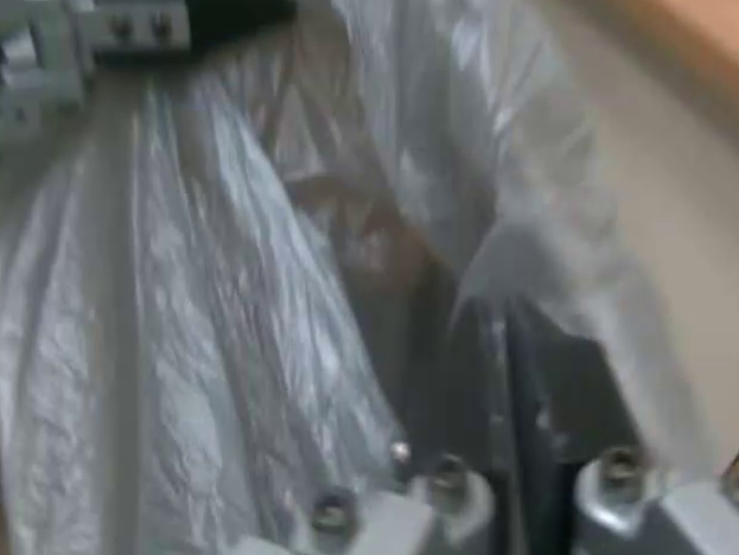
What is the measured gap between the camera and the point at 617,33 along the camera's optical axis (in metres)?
0.317

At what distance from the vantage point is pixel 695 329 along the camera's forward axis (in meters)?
0.296

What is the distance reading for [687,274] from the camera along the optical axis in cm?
29.7

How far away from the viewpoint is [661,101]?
0.973 ft

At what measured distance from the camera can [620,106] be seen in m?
0.321

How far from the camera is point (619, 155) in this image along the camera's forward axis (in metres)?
0.326

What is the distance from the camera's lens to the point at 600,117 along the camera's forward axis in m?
0.334

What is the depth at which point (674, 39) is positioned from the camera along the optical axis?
281 millimetres

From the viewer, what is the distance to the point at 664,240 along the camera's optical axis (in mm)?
307

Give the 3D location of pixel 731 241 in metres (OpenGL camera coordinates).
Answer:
(0.184, 0.015, -0.272)
